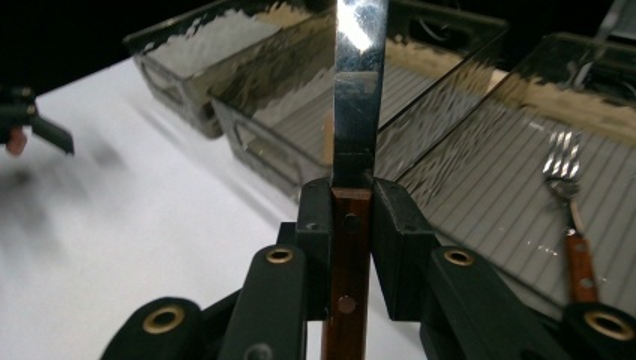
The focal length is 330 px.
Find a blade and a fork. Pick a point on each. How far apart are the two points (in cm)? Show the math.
Blade: at (360, 33), depth ≈ 7.9 cm
Fork: at (561, 168), depth ≈ 28.2 cm
Offset in the image plane ≈ 20.4 cm
Depth offset = 28.2 − 7.9 = 20.3 cm
Total distance = √(offset in the image plane² + depth offset²) = √(20.4² + 20.3²) = 28.8 cm
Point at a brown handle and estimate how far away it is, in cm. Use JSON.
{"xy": [584, 291], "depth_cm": 20.2}
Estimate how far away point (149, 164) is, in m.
0.347
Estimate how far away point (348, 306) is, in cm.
9.1
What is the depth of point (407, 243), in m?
0.070
